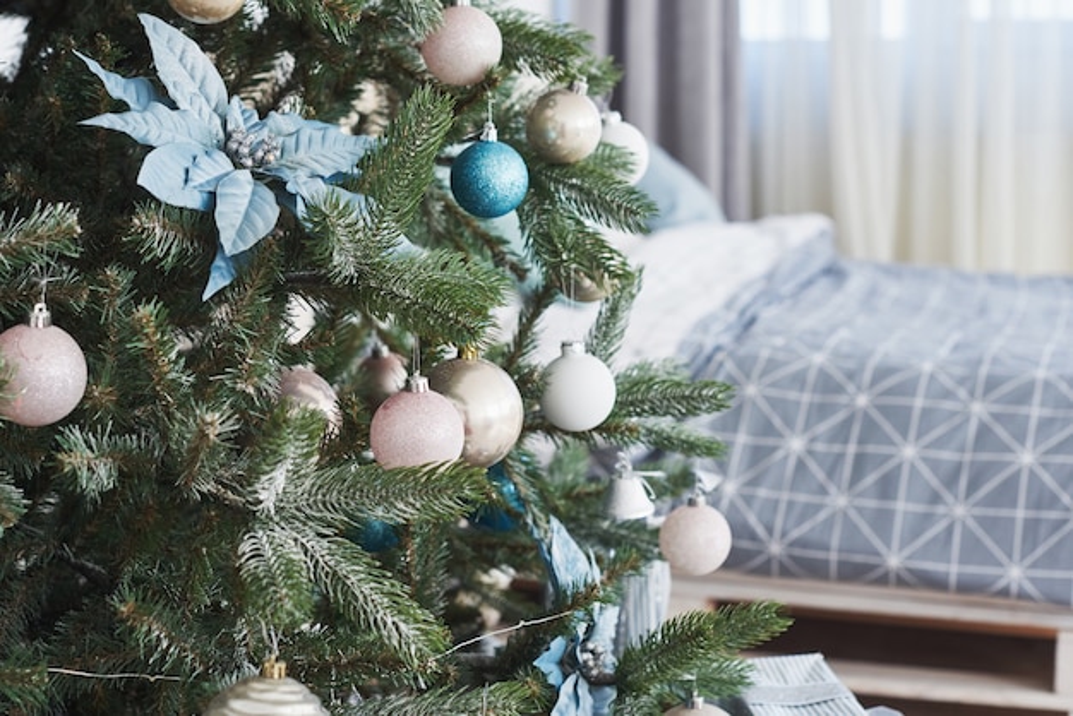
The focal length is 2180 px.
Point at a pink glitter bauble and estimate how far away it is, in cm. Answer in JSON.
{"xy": [417, 427], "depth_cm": 149.9}
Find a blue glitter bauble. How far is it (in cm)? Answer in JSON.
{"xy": [489, 179], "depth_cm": 163.1}
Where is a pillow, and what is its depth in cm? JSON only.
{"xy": [676, 194], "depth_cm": 392.5}
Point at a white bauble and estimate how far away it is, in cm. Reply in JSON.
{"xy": [578, 389], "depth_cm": 170.1}
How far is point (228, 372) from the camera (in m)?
1.488
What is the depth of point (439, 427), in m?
1.507
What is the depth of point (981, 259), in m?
4.778
